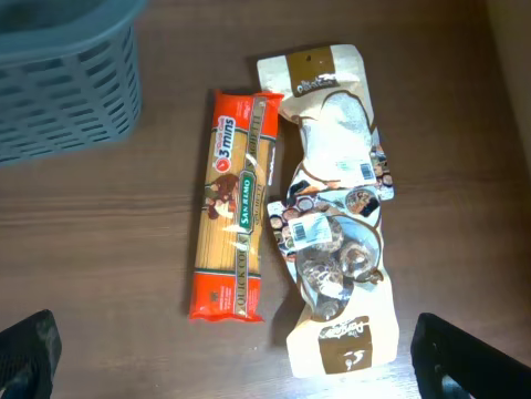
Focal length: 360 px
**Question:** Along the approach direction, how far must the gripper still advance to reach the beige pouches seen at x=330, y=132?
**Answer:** That'd be 41.1cm.

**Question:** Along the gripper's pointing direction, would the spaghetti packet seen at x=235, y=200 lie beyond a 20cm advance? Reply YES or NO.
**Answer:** YES

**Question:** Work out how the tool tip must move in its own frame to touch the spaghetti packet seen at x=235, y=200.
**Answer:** Go 0.5cm left, 11.6cm down and 33.3cm forward.

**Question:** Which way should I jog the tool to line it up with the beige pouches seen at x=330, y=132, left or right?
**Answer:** right

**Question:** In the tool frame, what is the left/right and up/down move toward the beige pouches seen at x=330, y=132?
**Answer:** The gripper should go 12.4cm right and 5.0cm down.

